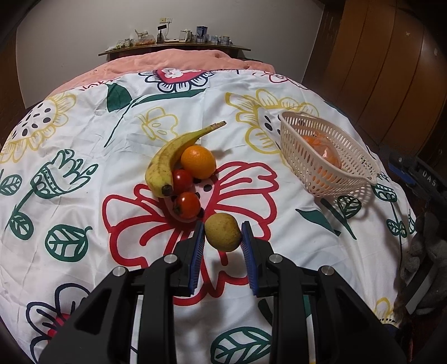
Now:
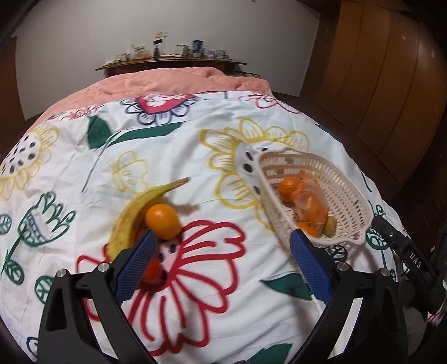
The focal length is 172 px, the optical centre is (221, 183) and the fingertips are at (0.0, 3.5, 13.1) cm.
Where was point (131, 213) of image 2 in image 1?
[168, 152]
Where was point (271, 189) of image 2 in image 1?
[298, 135]
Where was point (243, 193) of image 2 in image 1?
[269, 143]
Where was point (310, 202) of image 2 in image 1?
[326, 152]
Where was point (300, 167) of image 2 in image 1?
[313, 130]
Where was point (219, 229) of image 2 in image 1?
[253, 168]
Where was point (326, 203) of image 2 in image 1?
[339, 157]
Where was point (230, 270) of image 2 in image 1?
[267, 202]
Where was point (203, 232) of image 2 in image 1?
[238, 171]
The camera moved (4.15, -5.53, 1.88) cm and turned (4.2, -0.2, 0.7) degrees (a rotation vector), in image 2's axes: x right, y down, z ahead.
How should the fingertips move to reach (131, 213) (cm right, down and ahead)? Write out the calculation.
In image 1: (168, 152)
Lens distortion: too large to triangulate
Depth ~ 17.6 cm
Right of the camera ~ -10.4 cm
Down from the camera ~ 3.5 cm
Offset = (right, down, depth) - fingertips = (-10.4, 3.5, 17.6) - (0.0, 3.5, 13.1) = (-10.4, 0.0, 4.5) cm
Between the fingers? no
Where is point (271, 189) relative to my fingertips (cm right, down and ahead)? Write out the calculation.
In image 1: (298, 135)
Lens distortion: too large to triangulate
Depth ~ 17.7 cm
Right of the camera = (x - centre x) * depth / focal length = (271 - 221) * 17.7 / 172 = 5.1 cm
Down from the camera = (y - centre y) * depth / focal length = (189 - 183) * 17.7 / 172 = 0.6 cm
Offset = (right, down, depth) - fingertips = (5.1, 0.6, 17.7) - (0.0, 3.5, 13.1) = (5.1, -2.9, 4.6) cm
Between the fingers? no
